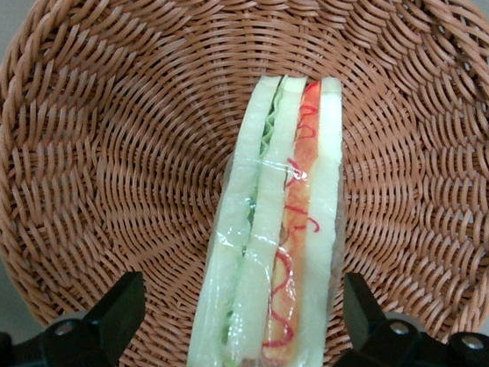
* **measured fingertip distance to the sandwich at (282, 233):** 3.9 cm
